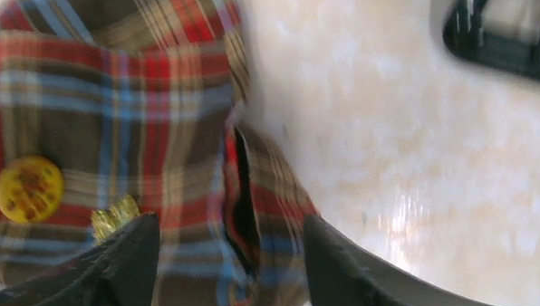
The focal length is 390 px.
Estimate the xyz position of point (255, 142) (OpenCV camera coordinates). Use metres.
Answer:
(-0.009, -0.006, 0.227)

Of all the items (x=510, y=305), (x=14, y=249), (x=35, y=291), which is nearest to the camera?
(x=35, y=291)

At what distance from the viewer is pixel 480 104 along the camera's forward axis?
27.7cm

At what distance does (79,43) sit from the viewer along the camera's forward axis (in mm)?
264

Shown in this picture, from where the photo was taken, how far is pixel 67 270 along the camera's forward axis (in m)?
0.086

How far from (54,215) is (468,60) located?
0.964 ft

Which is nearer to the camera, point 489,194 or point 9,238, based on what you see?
point 9,238

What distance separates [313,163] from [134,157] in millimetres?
128

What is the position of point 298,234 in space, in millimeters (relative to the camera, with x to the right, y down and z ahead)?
(13, 38, 184)

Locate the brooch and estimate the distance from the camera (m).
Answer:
(28,188), 0.237 m

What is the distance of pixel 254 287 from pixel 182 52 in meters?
0.184

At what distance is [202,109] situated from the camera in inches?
10.96

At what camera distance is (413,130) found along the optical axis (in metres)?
0.280

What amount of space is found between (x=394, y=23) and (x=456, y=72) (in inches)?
2.13

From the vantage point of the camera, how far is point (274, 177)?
0.208m

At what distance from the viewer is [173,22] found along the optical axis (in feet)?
0.938

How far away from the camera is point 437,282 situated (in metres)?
0.276

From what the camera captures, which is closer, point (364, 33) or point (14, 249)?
point (14, 249)
